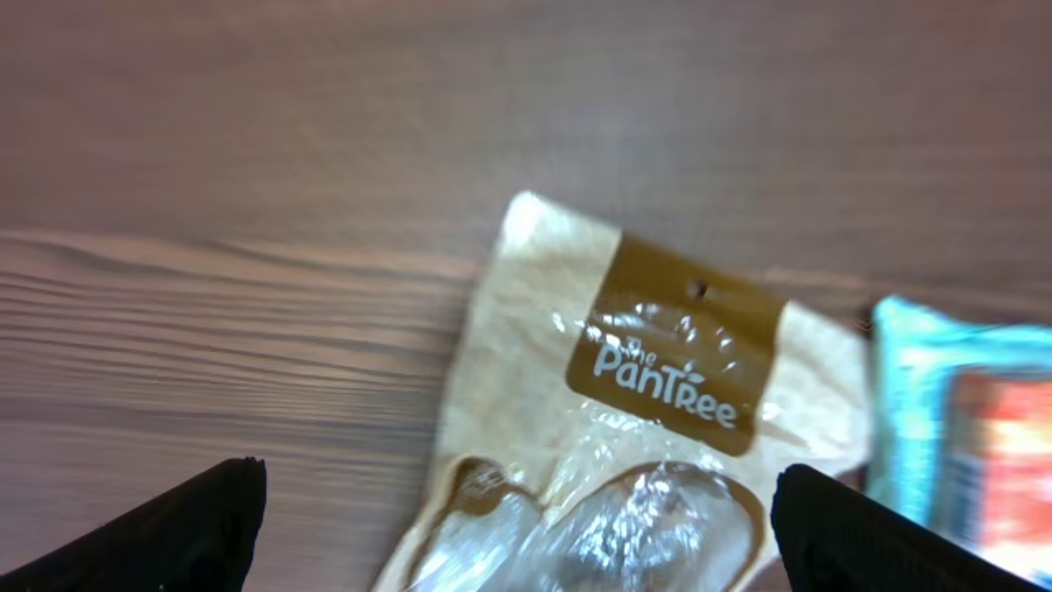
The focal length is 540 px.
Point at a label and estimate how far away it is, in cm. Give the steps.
Location: (674, 354)
Edges: (593, 310), (767, 380)
Span in the image = √((767 − 593)² + (380 − 310)²) = 188 px
Actual span ≈ 6.8 cm
Depth = focal length × actual span ÷ span in the image = 540 × 6.8 ÷ 188 = 19.5 cm
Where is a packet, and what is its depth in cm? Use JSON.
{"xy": [651, 383], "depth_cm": 19.1}
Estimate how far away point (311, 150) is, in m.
0.215
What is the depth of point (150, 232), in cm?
21.9
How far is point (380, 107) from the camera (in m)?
0.213
